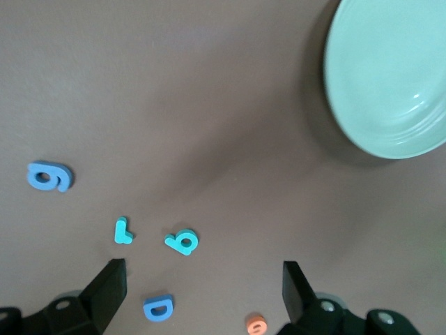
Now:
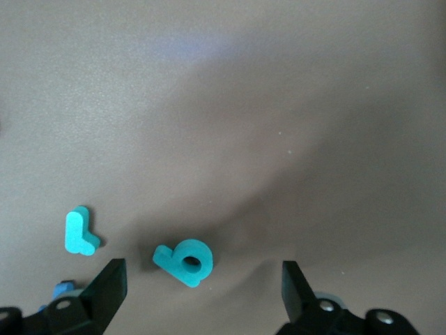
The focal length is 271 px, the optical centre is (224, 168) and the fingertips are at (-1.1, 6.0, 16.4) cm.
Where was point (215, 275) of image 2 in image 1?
[199, 247]
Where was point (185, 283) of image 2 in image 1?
[183, 253]
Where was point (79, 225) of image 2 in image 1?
[123, 227]
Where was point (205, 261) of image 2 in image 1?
[194, 240]
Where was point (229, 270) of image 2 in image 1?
[207, 244]
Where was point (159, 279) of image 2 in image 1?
[168, 252]
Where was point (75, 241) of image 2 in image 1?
[121, 236]
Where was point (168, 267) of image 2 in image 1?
[173, 245]
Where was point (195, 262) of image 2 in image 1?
[188, 241]
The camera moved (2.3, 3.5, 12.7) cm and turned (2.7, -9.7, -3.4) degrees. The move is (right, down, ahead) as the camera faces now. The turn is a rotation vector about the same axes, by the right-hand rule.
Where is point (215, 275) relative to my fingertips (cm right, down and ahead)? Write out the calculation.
In image 1: (199, 247)
Lens distortion: small
Without the rotation = (199, 247) rotated by (-2.7, 9.7, 3.4) degrees = (240, 261)
Shift in x = 240 - 215 = 25 px
Pixels from centre = 240 - 224 = 16 px
Depth = (focal length * move right - pixels from centre * move ahead) / shift = (271 * 2.3 - 16 * 12.7) / 25 = (623.3 - 203.2) / 25 = 420.1 / 25 = 16.8 cm
Right of the camera = (x - centre x) * depth / focal length = (215 - 224) * 16.8 / 271 = -0.6 cm
Down from the camera = (y - centre y) * depth / focal length = (275 - 168) * 16.8 / 271 = 6.6 cm
From the fingertips = (right, down, depth) - fingertips = (-0.6, 6.6, 16.8) - (-1.1, 6.0, 16.4) = (0.5, 0.6, 0.4) cm
If I closed now, would that point be between the fingertips? yes
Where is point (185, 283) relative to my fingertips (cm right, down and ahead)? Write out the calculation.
In image 1: (183, 253)
Lens distortion: small
Without the rotation = (183, 253) rotated by (-2.7, 9.7, 3.4) degrees = (224, 265)
Shift in x = 224 - 185 = 39 px
Pixels from centre = 224 - 224 = 0 px
Depth = (focal length * move right - pixels from centre * move ahead) / shift = (271 * 2.3 - 0 * 12.7) / 39 = (623.3 - 0) / 39 = 623.3 / 39 = 16.0 cm
Right of the camera = (x - centre x) * depth / focal length = (185 - 224) * 16.0 / 271 = -2.3 cm
Down from the camera = (y - centre y) * depth / focal length = (283 - 168) * 16.0 / 271 = 6.8 cm
From the fingertips = (right, down, depth) - fingertips = (-2.3, 6.8, 16.0) - (-1.1, 6.0, 16.4) = (-1.2, 0.8, -0.4) cm
If I closed now, would that point be between the fingertips? yes
